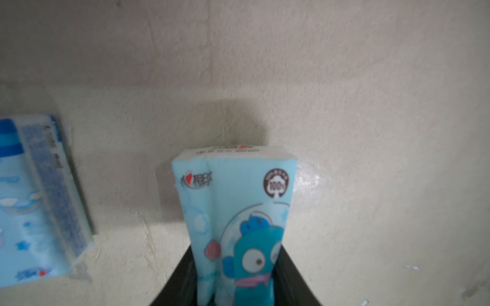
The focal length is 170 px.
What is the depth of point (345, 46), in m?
0.087
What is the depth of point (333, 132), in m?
0.099
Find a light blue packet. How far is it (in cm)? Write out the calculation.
Pixel: (45, 230)
Edges: (46, 115), (46, 277)
Size in pixels = 277 - 115 = 162 px
True size ≈ 7.1 cm
Distance = focal length * true size / size in pixels = 170 * 7.1 / 162 = 7.5 cm
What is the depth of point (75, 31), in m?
0.076
